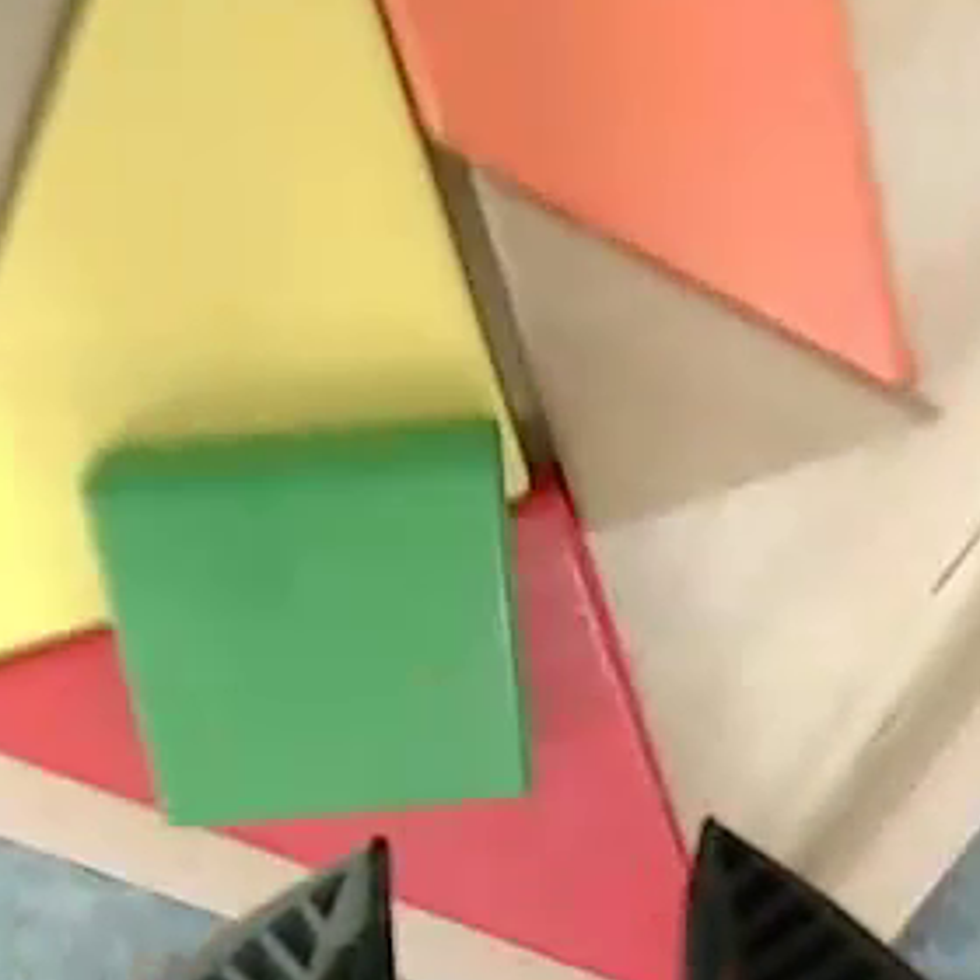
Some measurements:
(1) How wide do my fingers need to spread to hold the green square at (313, 617)?
a) 0.03 m
b) 0.02 m
c) 0.01 m
d) 0.07 m
Solution: a) 0.03 m
(2) Find the distance between the orange parallelogram at (659, 96) and the camera.
a) 0.11 m
b) 0.08 m
c) 0.17 m
d) 0.05 m
Solution: a) 0.11 m
(3) Which is farther from the spot the photo was taken from, the yellow triangle at (211, 232) or the red triangle at (596, 820)?
a) the yellow triangle
b) the red triangle
Solution: b) the red triangle
(4) Along the viewing direction, how far away is the green square at (313, 617)?
a) 1.26 m
b) 0.60 m
c) 0.28 m
d) 0.13 m
Solution: d) 0.13 m
